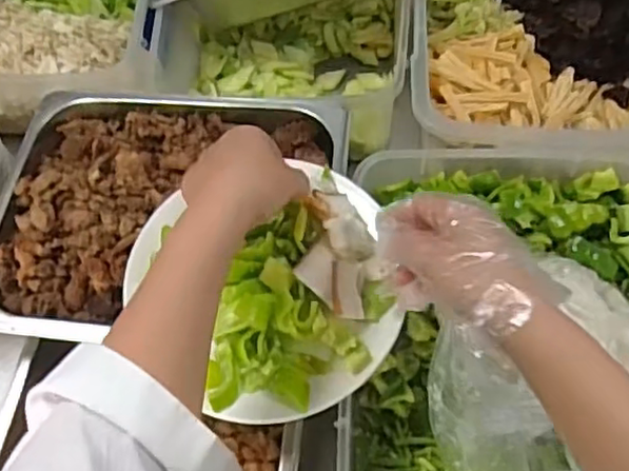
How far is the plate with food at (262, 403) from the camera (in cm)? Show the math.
Opposite edges: (125, 274), (404, 316)
Physical size ≈ 21.4 cm
Apparent size = √((404 − 125)² + (316 − 274)²) = 282 px
Focal length ≈ 690 px
Distance from the camera = focal length × physical size ÷ apparent size = 690 × 21.4 ÷ 282 = 52.4 cm
